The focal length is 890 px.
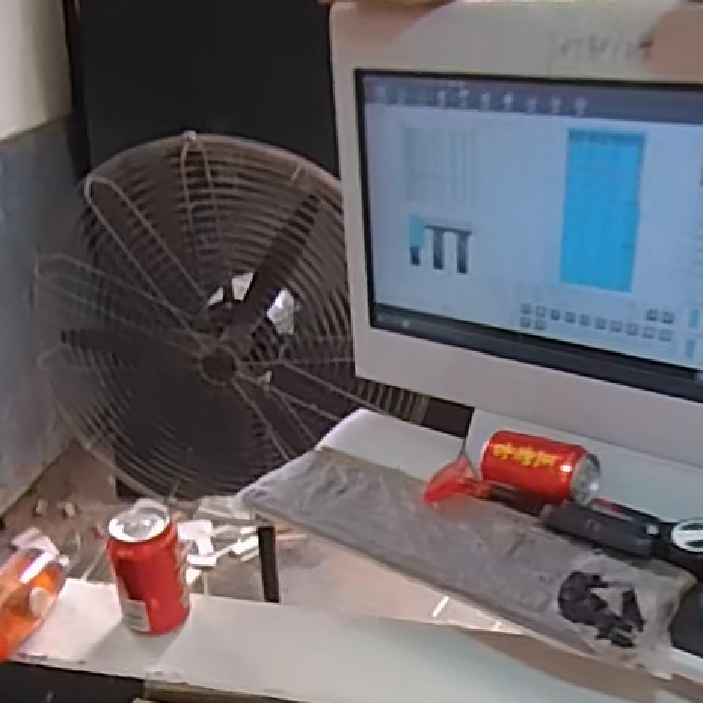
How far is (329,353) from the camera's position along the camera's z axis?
4.788ft

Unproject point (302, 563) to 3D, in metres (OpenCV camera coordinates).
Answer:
(-0.144, 0.625, 2.570)

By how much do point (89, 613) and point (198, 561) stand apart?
1.754m

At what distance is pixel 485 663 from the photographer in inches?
30.82

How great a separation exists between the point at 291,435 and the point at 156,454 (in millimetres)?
283

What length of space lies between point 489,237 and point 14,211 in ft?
6.974

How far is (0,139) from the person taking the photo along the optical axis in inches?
105.05

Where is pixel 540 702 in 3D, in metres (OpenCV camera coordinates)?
(0.169, 0.312, 0.757)

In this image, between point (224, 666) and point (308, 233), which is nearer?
point (224, 666)

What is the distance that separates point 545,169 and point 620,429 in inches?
14.39

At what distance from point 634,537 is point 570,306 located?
0.784 feet

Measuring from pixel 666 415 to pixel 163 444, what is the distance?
36.01 inches

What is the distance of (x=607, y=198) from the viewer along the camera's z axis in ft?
2.755

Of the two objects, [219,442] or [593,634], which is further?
[219,442]

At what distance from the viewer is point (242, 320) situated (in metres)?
1.423

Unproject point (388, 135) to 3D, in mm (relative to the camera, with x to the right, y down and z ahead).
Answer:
(39, -219, 954)

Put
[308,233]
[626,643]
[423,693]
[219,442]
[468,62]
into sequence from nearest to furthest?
[626,643] → [423,693] → [468,62] → [308,233] → [219,442]

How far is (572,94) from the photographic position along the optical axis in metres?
0.825

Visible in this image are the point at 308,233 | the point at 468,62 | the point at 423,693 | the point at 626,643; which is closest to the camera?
the point at 626,643

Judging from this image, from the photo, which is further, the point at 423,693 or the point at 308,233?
the point at 308,233

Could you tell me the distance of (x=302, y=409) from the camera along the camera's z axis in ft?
4.903

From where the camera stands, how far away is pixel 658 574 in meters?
0.771

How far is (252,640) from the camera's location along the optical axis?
82.8 cm
